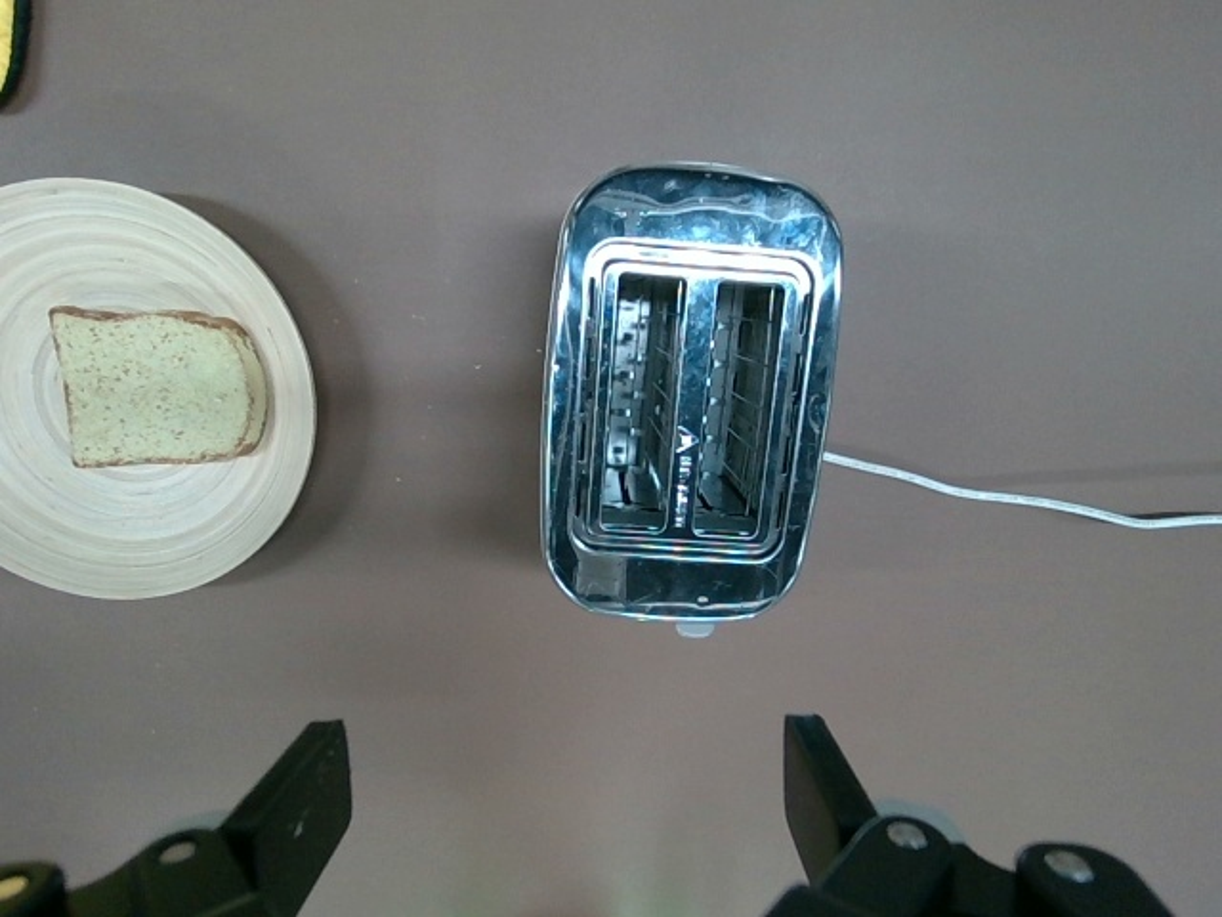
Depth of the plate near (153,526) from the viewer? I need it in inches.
The plate near (153,526) sits about 22.1 inches away.
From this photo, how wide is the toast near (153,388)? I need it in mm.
The toast near (153,388): about 144 millimeters.
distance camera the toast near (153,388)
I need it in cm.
Close to 52.7 centimeters.
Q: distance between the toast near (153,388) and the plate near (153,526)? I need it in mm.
About 109 millimeters.
